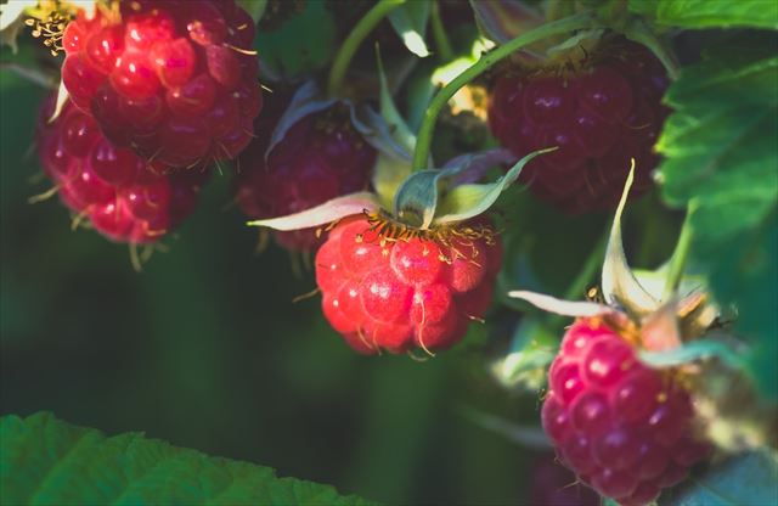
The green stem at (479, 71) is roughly 0.1 cm across.
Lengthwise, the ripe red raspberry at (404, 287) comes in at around 1.7 cm.
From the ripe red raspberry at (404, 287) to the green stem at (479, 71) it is 2.2 cm.
